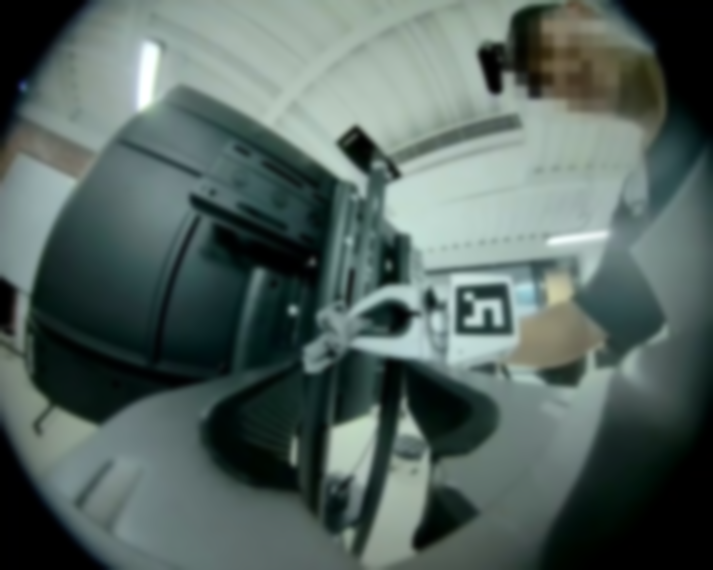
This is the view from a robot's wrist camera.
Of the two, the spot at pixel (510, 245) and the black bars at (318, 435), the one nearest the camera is the black bars at (318, 435).
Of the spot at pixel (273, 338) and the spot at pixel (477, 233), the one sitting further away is the spot at pixel (477, 233).
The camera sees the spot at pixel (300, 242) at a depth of 258 mm.
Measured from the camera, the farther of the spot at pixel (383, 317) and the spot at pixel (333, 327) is the spot at pixel (383, 317).
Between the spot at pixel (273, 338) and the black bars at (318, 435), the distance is 166 mm.
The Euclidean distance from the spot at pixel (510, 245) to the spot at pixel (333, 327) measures 3827 mm.
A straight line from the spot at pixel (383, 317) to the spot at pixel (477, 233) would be 3249 mm long.
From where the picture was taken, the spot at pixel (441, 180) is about 1365 mm away.
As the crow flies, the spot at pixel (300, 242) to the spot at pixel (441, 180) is 1694 mm.
